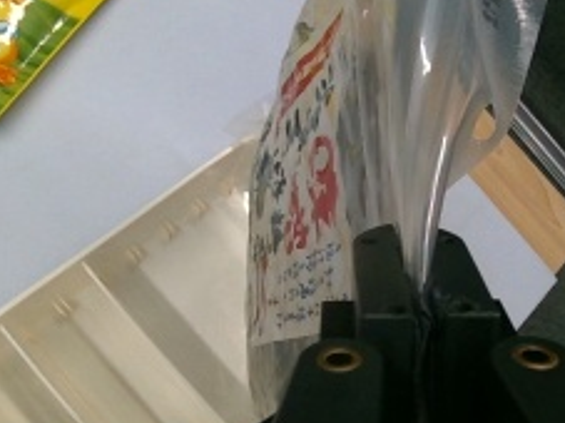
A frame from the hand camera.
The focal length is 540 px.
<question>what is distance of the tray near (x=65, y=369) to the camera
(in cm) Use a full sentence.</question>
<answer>In camera coordinates, the tray near (x=65, y=369) has a depth of 34cm.</answer>
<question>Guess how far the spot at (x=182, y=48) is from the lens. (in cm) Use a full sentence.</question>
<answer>The spot at (x=182, y=48) appears at a camera distance of 42cm.</answer>
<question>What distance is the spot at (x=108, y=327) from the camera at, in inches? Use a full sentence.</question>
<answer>From the viewpoint of this photo, the spot at (x=108, y=327) is 14in away.</answer>
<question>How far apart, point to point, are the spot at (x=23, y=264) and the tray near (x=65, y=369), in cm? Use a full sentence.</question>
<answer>The estimated distance from the tray near (x=65, y=369) to the spot at (x=23, y=264) is 7cm.</answer>
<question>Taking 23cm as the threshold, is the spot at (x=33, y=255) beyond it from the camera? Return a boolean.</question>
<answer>True</answer>
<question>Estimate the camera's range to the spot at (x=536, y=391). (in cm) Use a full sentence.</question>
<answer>The camera is separated from the spot at (x=536, y=391) by 6cm.</answer>
